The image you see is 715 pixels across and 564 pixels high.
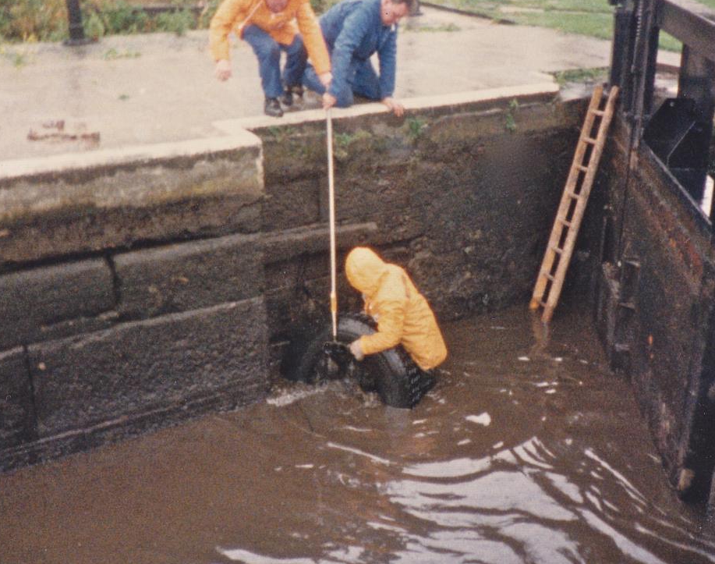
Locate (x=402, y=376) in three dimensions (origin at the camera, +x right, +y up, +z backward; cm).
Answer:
(31, -65, -607)

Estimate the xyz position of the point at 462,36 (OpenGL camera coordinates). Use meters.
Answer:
(1.17, 2.73, -9.77)

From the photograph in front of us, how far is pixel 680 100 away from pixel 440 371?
2541mm

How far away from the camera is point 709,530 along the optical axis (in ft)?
15.7

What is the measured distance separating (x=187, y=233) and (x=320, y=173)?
118cm

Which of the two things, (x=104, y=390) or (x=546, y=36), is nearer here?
(x=104, y=390)

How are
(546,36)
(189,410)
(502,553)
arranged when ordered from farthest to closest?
1. (546,36)
2. (189,410)
3. (502,553)

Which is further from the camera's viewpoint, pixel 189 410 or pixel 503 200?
pixel 503 200

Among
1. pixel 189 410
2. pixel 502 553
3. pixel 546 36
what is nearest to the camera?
pixel 502 553

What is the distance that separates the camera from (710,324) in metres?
4.58

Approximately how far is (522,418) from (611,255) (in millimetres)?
1711

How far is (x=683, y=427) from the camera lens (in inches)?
195

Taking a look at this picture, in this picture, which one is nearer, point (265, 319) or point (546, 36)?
point (265, 319)

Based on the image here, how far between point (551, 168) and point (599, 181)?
41cm

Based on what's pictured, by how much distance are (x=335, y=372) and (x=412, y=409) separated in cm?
65

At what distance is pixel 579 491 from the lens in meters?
5.19

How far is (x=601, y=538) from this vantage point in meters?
4.79

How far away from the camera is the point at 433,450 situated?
18.6 feet

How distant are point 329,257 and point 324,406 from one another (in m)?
1.15

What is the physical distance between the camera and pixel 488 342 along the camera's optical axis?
7.05 m

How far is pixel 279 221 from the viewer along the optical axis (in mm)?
6305

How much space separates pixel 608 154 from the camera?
7071 millimetres

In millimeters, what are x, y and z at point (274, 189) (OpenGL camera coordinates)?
(-585, 645, -6190)
